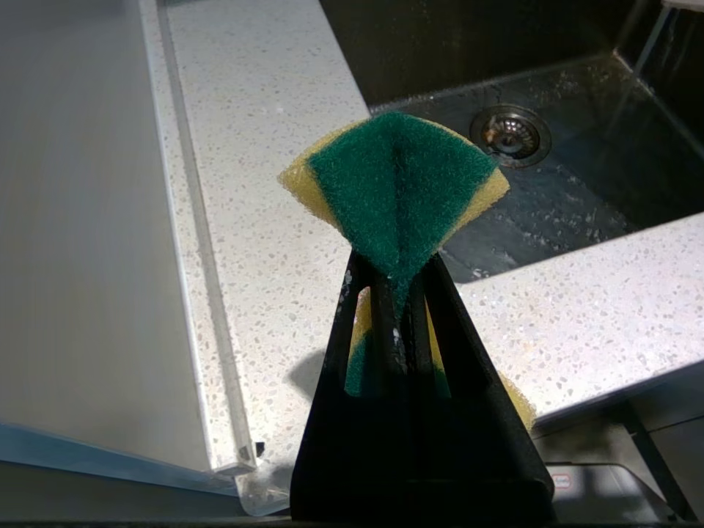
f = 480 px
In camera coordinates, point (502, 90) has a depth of 73.7 centimeters.
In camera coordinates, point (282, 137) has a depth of 41.3 centimeters.
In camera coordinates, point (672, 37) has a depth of 69.3 centimeters.
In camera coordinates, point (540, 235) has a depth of 61.9 centimeters.
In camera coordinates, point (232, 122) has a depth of 42.4 centimeters.
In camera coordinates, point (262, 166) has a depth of 39.8 centimeters.
